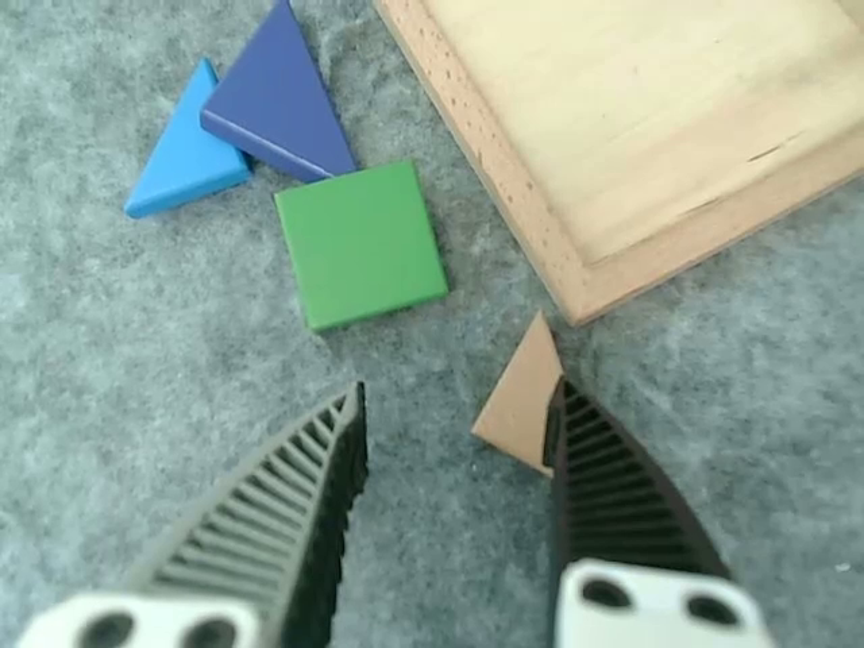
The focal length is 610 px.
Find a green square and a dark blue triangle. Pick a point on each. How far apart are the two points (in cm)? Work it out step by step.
Green square: pixel (362, 245), depth: about 13.1 cm
Dark blue triangle: pixel (277, 101), depth: about 14.5 cm
Gap across the image: about 4.1 cm
Depth gap = 14.5 - 13.1 = 1.4 cm
Straight-line distance = sqrt(gap across the image^2 + depth gap^2) = sqrt(4.1^2 + 1.4^2) = 4.3 cm
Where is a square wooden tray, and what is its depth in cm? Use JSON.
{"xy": [512, 176], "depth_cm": 14.3}
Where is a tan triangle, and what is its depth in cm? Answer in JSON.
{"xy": [523, 397], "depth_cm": 13.4}
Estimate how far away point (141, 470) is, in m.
0.140
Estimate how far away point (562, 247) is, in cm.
13.7
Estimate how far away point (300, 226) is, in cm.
13.1
